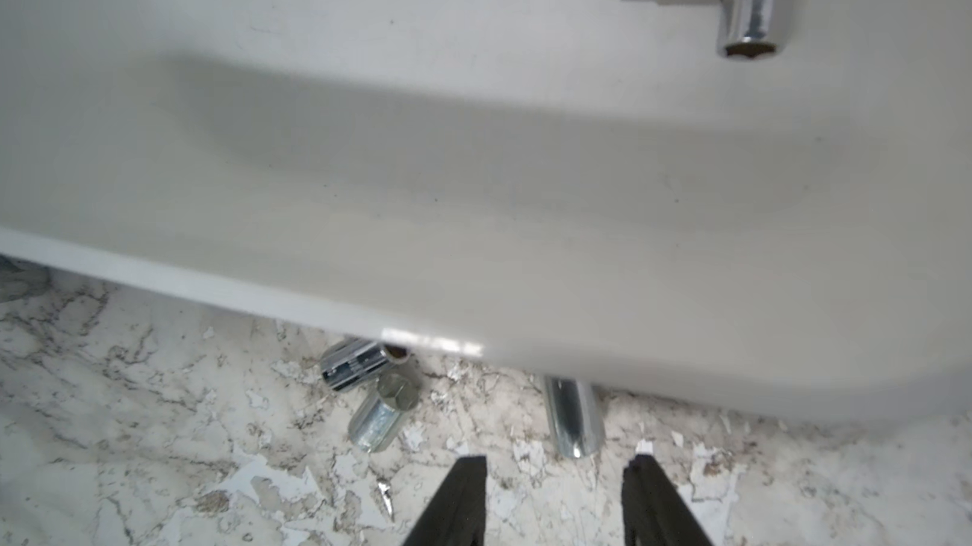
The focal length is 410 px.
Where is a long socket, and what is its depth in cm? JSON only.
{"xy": [573, 416], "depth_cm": 13.2}
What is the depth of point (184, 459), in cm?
16.7
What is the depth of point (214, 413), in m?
0.161
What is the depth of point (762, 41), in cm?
9.6
